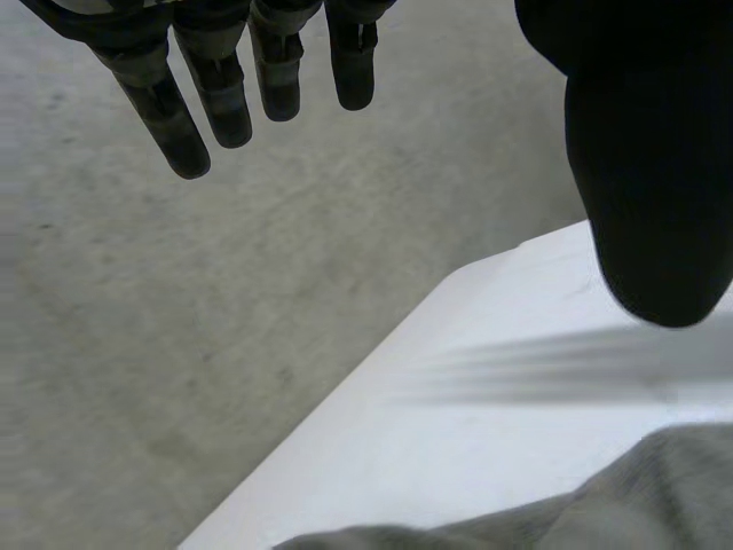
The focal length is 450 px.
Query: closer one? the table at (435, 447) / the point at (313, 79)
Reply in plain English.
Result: Weighing the table at (435, 447) against the point at (313, 79) for camera distance, the nearer is the table at (435, 447).
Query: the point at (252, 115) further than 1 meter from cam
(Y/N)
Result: N
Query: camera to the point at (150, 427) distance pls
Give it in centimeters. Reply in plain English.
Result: Measured from the camera, the point at (150, 427) is 58.1 centimeters away.
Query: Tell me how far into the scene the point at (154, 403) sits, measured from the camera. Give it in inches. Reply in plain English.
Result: The point at (154, 403) is at a depth of 23.2 inches.
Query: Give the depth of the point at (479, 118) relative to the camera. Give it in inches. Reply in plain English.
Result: From where the picture was taken, the point at (479, 118) is about 45.2 inches away.
